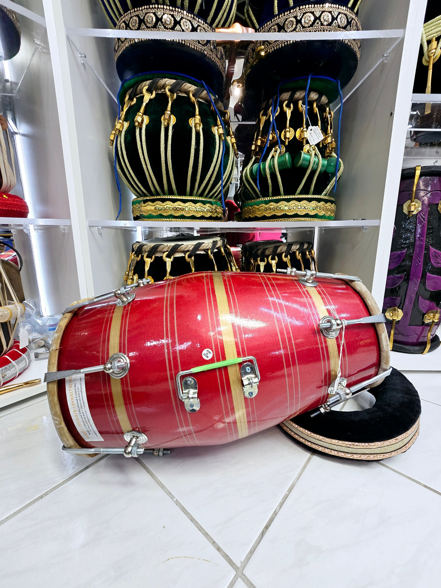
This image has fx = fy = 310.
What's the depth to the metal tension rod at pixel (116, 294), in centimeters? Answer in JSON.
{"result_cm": 45.4}
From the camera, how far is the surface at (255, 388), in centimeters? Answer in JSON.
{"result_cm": 39.6}
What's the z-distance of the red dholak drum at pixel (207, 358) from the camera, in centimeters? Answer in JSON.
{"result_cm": 39.3}
